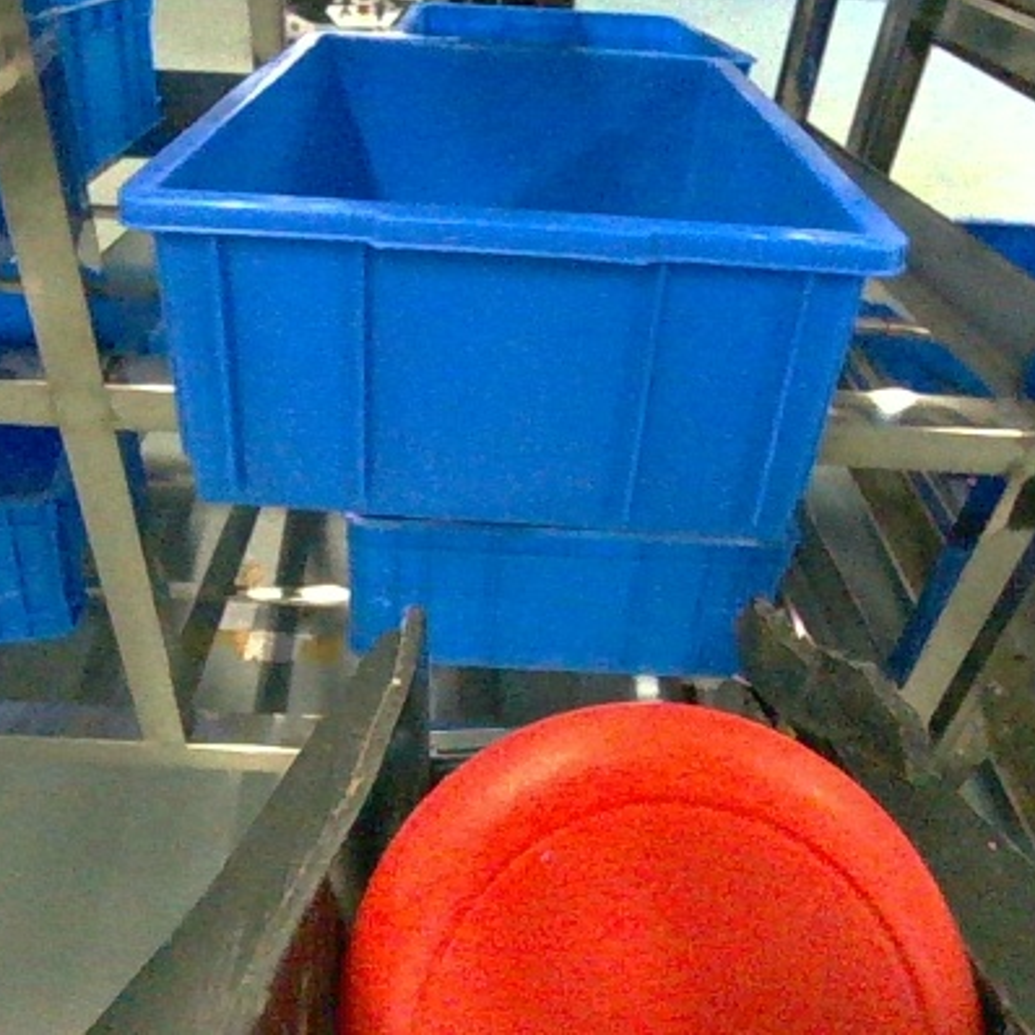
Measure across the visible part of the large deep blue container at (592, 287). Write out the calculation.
True size ≈ 32.0 cm
Endpoints: (158, 259), (856, 305)
Apparent size = √((856 - 158)² + (305 - 259)²) = 700 px
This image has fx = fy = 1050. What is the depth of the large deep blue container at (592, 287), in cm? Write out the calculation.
Distance from the camera = focal length × true size / apparent size = 1050 × 32.0 / 700 = 48.0 cm
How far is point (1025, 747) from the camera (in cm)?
92.1
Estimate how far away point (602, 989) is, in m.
0.062
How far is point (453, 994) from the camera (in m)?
0.063
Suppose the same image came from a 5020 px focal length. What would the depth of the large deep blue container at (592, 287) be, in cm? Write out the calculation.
Distance from the camera = focal length × true size / apparent size = 5020 × 32.0 / 700 = 229.5 cm
